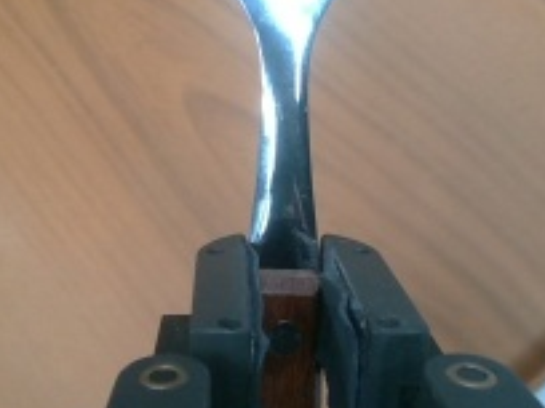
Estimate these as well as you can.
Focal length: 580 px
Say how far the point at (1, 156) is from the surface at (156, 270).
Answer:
About 8 centimeters
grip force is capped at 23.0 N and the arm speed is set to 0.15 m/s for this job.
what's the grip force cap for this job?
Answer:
the grip force is capped at 23.0 N.
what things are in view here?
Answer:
dark gripper jaws, a shiny metal utensil with a brown handle
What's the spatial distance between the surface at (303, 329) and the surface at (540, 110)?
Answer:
About 14 centimeters
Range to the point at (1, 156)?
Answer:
About 23 centimeters
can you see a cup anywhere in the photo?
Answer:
no, there's no cup in view.
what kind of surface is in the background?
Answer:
a light brown wood-grain surface
